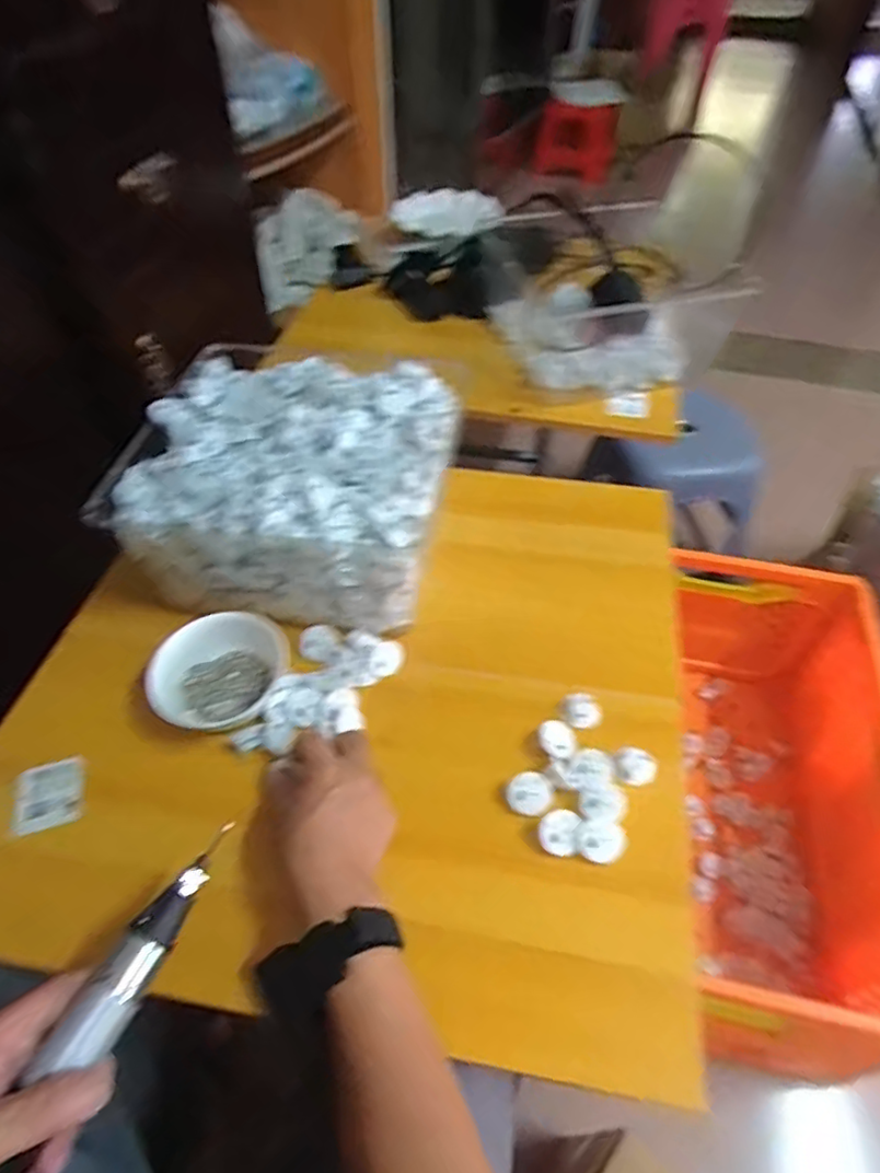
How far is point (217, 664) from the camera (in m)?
0.59
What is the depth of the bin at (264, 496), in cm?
70.9
